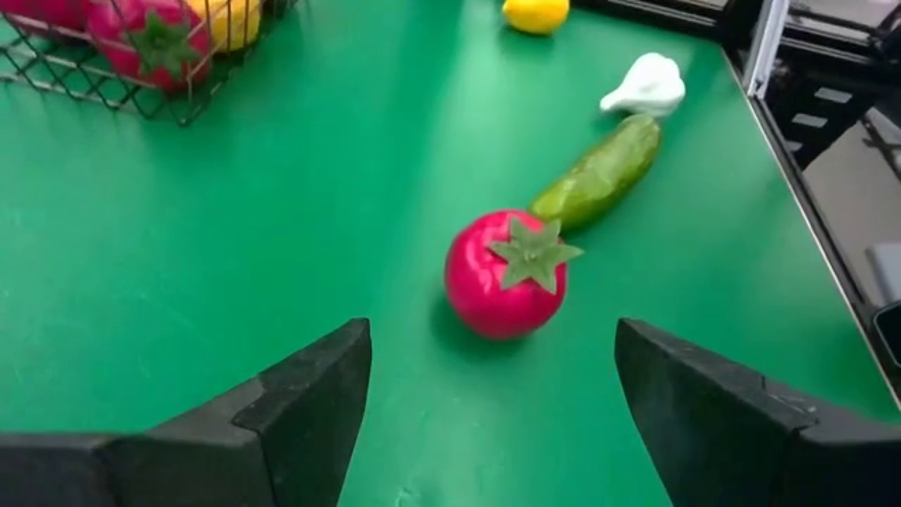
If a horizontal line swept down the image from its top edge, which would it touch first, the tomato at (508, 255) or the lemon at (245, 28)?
the lemon
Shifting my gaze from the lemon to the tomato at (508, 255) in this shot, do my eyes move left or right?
right
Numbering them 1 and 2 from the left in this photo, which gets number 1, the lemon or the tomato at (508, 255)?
the lemon
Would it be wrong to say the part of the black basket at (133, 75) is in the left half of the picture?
no
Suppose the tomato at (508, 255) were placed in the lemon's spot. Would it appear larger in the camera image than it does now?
no
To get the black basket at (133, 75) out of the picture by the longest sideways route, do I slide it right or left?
right
